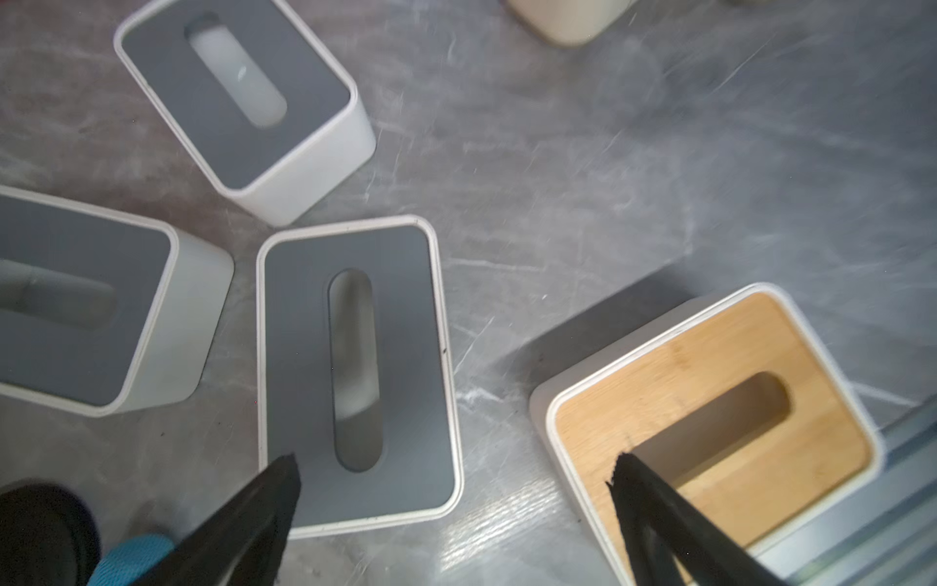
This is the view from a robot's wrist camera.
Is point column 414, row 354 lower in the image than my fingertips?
No.
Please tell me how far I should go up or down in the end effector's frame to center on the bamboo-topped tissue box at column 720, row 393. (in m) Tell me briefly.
Move 0.059 m down.
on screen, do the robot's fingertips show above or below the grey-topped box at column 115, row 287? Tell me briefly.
The robot's fingertips appear below the grey-topped box at column 115, row 287 in the photo.
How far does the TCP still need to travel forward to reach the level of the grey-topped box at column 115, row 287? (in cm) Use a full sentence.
Only counting the approach direction, the grey-topped box at column 115, row 287 is forward of the fingertip plane by 13.4 cm.
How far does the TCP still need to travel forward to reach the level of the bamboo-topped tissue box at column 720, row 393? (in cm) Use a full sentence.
Only counting the approach direction, the bamboo-topped tissue box at column 720, row 393 is forward of the fingertip plane by 9.1 cm.
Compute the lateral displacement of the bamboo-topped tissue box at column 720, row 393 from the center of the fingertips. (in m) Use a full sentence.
The horizontal offset in the image from the tool tip to the bamboo-topped tissue box at column 720, row 393 is 0.163 m to the right.
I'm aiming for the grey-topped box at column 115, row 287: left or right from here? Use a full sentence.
Relative to the gripper, the grey-topped box at column 115, row 287 is on the left.
